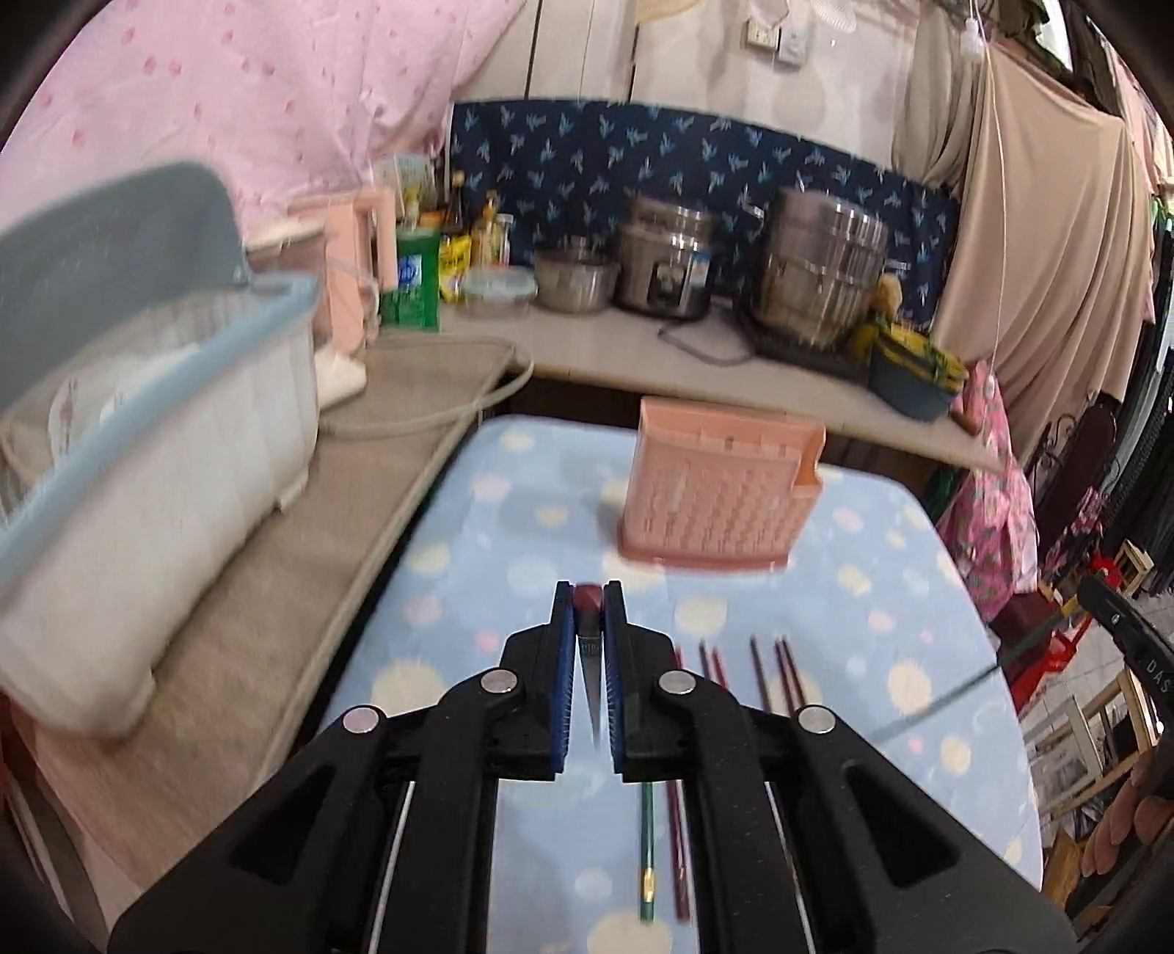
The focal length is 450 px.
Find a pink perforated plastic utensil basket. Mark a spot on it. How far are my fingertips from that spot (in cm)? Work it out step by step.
Where the fingertips would meet: pixel (587, 593), depth ≈ 13.1 cm
Pink perforated plastic utensil basket: pixel (723, 488), depth ≈ 38.0 cm
Forward = object depth - fingertip depth = 38.0 - 13.1 = 24.9 cm
Right of the fingertips ≈ 11.7 cm
Down from the fingertips ≈ -2.4 cm
Distance = sqrt(forward^2 + right^2 + down^2) = sqrt(24.9^2 + 11.7^2 + (-2.4)^2) = 27.6 cm
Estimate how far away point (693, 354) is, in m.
0.811
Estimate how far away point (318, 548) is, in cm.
31.6
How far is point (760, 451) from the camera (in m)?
0.354
